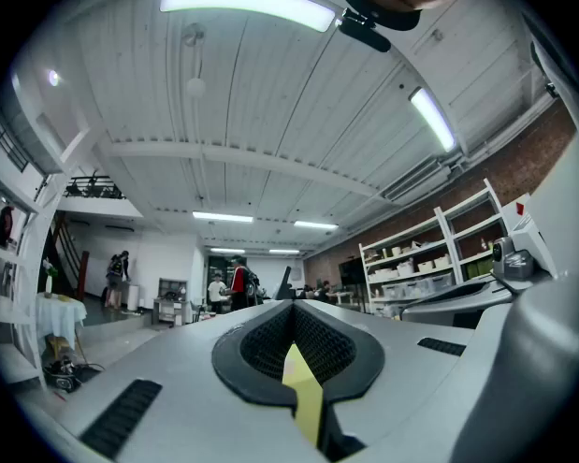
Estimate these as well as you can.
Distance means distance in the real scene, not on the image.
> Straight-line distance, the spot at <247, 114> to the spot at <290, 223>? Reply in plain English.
Around 3.04 metres, point to point.
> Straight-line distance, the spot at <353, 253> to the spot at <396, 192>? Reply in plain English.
Around 2.52 metres, point to point.
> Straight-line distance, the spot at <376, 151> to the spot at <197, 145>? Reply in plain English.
Around 2.71 metres, point to point.
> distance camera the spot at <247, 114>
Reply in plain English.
Around 1.37 metres.
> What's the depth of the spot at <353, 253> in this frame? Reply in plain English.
Approximately 4.53 metres.
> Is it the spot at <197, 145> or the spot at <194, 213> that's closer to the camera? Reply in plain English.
That's the spot at <197, 145>.
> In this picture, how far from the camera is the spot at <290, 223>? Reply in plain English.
I'd estimate 4.13 metres.
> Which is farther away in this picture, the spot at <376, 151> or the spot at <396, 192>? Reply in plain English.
The spot at <396, 192> is the farther one.
